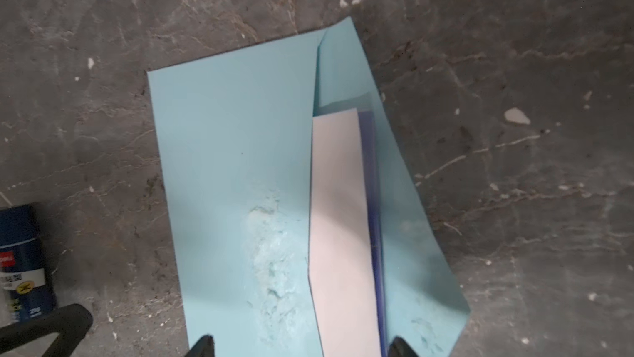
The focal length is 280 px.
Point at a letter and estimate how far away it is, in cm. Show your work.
Position in the image: (342, 242)
Edge pixels: (308, 258), (382, 254)
Apparent size = sqrt((382 - 308)^2 + (258 - 254)^2) = 74 px
Real size: about 3.8 cm
Distance = focal length * real size / apparent size = 280 * 3.8 / 74 = 14.4 cm
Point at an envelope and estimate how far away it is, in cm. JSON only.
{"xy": [223, 155], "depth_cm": 15.7}
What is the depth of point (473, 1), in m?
0.110
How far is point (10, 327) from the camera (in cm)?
13.9
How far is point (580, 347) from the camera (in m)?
0.117
